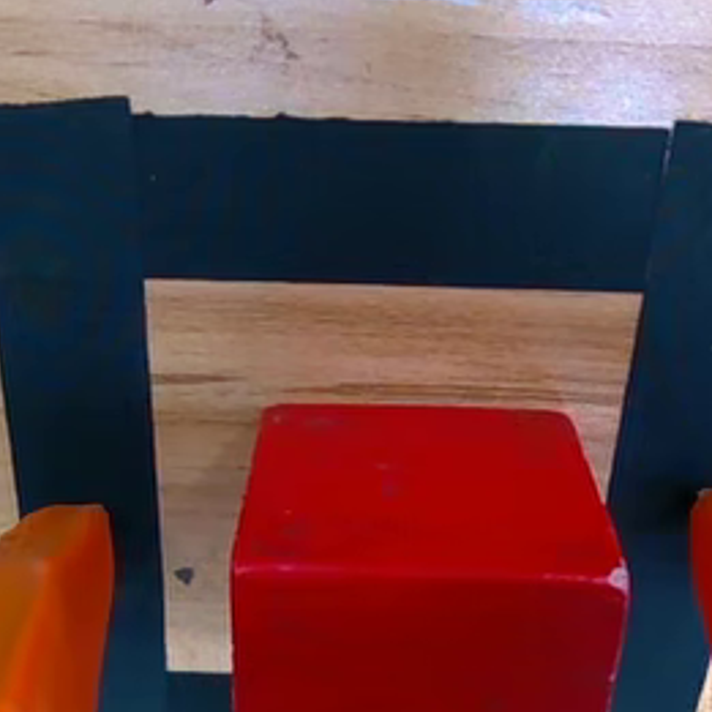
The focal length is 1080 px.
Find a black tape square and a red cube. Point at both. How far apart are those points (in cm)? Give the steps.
Black tape square: at (396, 203), depth: about 12.9 cm
Red cube: at (424, 598), depth: about 10.7 cm
Difference across the image: about 4.5 cm
Depth difference = 12.9 - 10.7 = 2.2 cm
Distance = sqrt(difference across the image^2 + depth difference^2) = sqrt(4.5^2 + 2.2^2) = 5.0 cm
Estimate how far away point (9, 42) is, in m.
0.12
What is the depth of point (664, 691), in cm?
16.4
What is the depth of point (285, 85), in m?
0.12
